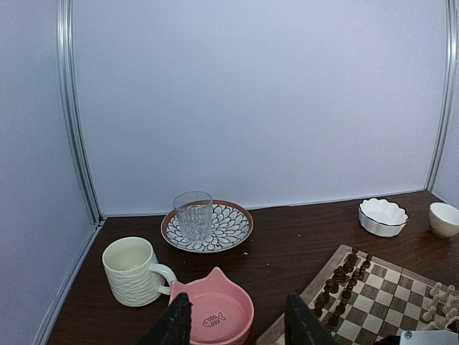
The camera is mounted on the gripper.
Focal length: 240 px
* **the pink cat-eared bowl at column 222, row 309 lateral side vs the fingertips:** left
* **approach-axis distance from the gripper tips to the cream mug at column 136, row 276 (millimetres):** 177
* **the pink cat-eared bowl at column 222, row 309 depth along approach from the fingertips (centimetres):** 16.9
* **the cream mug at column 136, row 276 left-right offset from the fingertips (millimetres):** left by 157
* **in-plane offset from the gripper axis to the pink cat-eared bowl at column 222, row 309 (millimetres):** left by 24 / down by 245
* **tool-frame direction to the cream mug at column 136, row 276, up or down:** down
